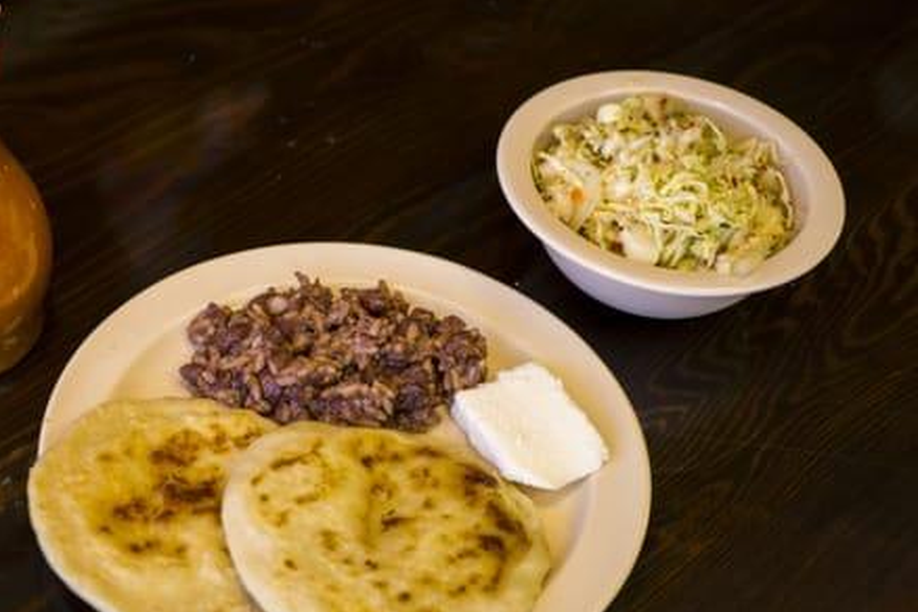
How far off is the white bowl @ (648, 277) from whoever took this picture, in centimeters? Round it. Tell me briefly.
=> Measured from the camera, the white bowl @ (648, 277) is 78 cm away.
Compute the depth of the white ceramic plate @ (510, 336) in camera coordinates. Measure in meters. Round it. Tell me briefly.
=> The depth of the white ceramic plate @ (510, 336) is 0.81 m.
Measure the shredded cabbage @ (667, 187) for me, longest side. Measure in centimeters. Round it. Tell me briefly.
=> The estimated length of the shredded cabbage @ (667, 187) is 11 cm.
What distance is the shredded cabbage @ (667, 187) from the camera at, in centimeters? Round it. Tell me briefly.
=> The distance between the lens and the shredded cabbage @ (667, 187) is 82 cm.
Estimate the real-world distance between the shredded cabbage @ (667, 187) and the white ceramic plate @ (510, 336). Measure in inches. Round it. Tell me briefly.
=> distance from the shredded cabbage @ (667, 187) to the white ceramic plate @ (510, 336) is roughly 4 in
